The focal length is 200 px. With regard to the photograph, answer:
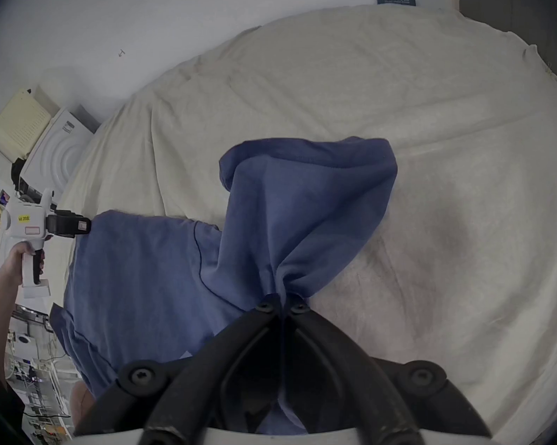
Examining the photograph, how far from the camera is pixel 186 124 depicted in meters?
0.278

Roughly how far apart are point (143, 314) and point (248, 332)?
17.6 centimetres

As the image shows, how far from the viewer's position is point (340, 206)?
14.3cm

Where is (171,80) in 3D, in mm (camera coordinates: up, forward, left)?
(457, 481, 356)

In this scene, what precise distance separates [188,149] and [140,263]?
6.34 inches

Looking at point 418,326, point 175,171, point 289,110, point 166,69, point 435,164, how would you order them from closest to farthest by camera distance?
point 418,326, point 435,164, point 289,110, point 175,171, point 166,69

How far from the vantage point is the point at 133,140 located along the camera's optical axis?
357mm

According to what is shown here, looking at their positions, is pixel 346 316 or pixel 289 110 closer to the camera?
pixel 346 316

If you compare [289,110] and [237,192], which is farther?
[289,110]

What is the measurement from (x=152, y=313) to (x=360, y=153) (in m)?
0.254

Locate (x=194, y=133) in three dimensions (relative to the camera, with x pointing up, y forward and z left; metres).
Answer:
(0.128, 0.255, 0.123)

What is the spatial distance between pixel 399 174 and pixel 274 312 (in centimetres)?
13.8

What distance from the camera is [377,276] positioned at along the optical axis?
0.403 feet

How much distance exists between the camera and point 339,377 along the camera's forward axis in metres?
0.049

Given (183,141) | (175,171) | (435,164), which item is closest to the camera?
(435,164)

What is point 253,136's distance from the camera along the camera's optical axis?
0.208 m

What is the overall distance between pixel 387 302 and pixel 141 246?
25.3 cm

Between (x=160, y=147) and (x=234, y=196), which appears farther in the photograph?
(x=160, y=147)

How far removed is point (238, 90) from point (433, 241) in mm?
327

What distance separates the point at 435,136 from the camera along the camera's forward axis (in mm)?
136

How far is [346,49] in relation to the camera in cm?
23.5

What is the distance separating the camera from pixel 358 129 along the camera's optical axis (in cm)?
16.6

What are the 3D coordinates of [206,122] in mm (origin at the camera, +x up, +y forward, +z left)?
(147, 258, 107)
